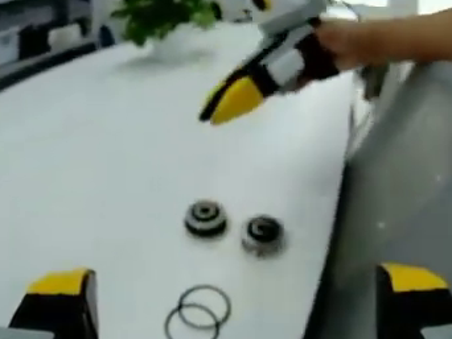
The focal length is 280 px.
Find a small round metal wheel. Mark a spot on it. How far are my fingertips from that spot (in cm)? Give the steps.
Where the fingertips would meet: pixel (237, 272), depth ≈ 11.6 cm
Small round metal wheel: pixel (204, 215), depth ≈ 27.3 cm
Forward = object depth − fingertip depth = 27.3 − 11.6 = 15.7 cm
Right of the fingertips ≈ -2.9 cm
Down from the fingertips ≈ 1.6 cm
Total distance = √(forward² + right² + down²) = √(15.7² + (-2.9)² + 1.6²) = 16.0 cm
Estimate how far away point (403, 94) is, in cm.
30.2
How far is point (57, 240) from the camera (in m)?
0.262
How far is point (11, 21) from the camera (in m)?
1.741
